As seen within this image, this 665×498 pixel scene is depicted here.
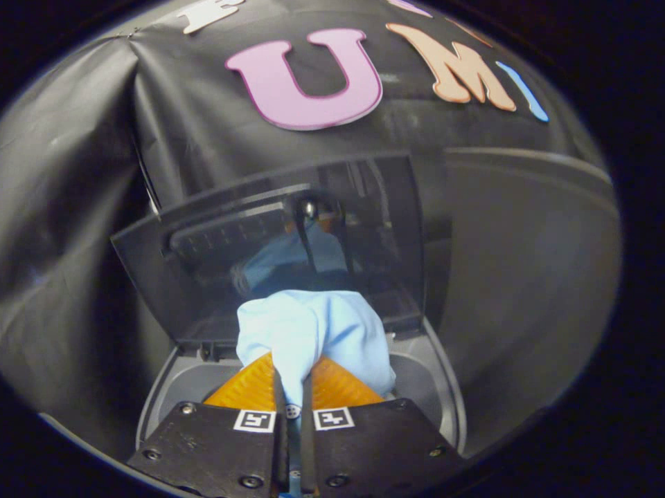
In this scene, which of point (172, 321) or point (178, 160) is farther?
point (178, 160)

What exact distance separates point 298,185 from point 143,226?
0.17 metres

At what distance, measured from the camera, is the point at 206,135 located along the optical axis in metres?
0.36

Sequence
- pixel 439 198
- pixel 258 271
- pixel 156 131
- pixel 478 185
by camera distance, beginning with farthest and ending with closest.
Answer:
pixel 439 198 → pixel 156 131 → pixel 258 271 → pixel 478 185

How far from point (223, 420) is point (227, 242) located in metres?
0.18

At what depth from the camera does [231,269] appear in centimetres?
20.7

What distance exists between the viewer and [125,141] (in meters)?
0.26

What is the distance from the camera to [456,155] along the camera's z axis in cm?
18.0

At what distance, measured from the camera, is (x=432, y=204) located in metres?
0.45

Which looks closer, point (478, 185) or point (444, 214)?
point (478, 185)

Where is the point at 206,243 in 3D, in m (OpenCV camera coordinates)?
(-0.119, -0.008, 0.193)

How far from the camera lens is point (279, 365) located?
0.348 ft

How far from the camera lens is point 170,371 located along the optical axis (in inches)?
7.80

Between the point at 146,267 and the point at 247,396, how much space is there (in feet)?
0.73

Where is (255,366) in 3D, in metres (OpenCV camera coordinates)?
(-0.040, 0.075, 0.104)

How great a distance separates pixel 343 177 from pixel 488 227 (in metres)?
0.14

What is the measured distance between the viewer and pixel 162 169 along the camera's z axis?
1.026ft

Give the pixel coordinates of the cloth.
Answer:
(325,325)
